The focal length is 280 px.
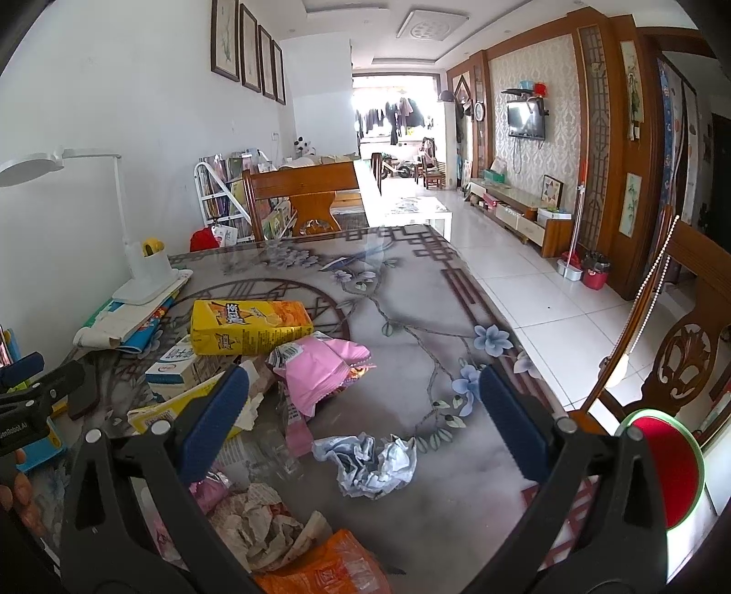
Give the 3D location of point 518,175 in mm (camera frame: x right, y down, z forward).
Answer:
(1902, -1363, 2871)

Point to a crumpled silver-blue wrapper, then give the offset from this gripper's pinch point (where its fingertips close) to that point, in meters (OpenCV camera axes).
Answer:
(370,462), offset (0.005, 0.092, 0.048)

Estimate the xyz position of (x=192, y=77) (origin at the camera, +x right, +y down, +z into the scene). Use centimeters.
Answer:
(-78.7, -96.6, 83.9)

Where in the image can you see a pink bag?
(319,370)

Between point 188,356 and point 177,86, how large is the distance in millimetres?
1199

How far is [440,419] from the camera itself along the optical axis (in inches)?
10.29

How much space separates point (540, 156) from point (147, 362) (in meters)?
3.399

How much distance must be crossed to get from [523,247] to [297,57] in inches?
130.48

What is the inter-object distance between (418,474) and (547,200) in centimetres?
304.2

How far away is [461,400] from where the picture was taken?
0.278 meters

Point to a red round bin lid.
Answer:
(667,470)

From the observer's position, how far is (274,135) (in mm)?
2317

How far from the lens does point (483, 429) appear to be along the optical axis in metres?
0.241

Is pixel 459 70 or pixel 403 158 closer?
pixel 459 70

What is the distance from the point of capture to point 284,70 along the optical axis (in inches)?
98.19

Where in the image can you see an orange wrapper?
(324, 565)

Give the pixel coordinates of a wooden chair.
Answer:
(675,357)

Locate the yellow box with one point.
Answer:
(251,326)

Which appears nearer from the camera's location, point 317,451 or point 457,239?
point 317,451

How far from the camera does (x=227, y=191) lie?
1.053m

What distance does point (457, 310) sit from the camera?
42.2 cm

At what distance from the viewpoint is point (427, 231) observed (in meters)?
0.725
